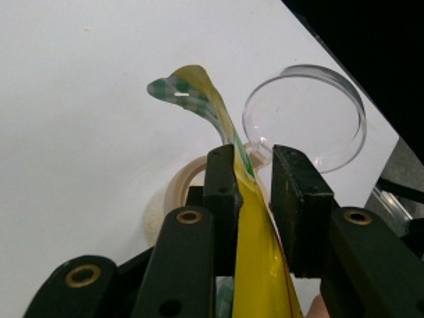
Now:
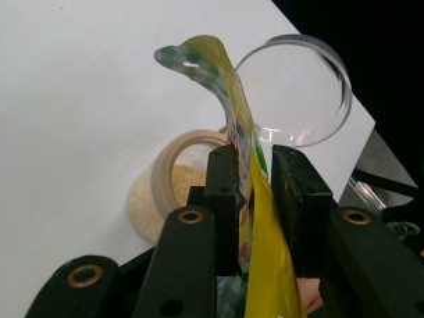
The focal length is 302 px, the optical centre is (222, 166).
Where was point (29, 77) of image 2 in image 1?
[55, 98]
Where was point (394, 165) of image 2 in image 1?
[422, 175]
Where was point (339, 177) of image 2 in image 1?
[360, 193]
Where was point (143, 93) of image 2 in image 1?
[162, 112]
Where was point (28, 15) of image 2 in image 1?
[55, 39]
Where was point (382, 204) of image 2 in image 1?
[409, 215]
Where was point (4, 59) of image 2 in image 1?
[33, 81]
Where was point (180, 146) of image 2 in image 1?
[196, 169]
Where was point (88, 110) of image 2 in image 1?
[108, 129]
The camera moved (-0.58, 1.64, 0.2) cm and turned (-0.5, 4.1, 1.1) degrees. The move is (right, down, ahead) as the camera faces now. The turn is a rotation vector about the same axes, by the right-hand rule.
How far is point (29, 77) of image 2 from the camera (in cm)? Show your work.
Match in image 1: (55, 98)
Lens distortion: small
Without the rotation = (55, 98) rotated by (0.5, -4.1, -1.1) degrees = (24, 96)
Disparity in y = 96 - 77 = 19 px
Pixels from centre = 96 - 166 = -70 px
Depth = (focal length · move down - pixels from centre · move ahead) / disparity = (302 · 1.64 - (-70) · 0.2) / 19 = (495.28 - (-14)) / 19 = 509.28 / 19 = 26.8 cm
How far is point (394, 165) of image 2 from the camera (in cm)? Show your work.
Match in image 1: (422, 175)
Lens distortion: small
Without the rotation = (422, 175) rotated by (0.5, -4.1, -1.1) degrees = (392, 169)
Disparity in y = 169 - 165 = 4 px, too small to triangulate
Depth by eye ≈ 152.8 cm
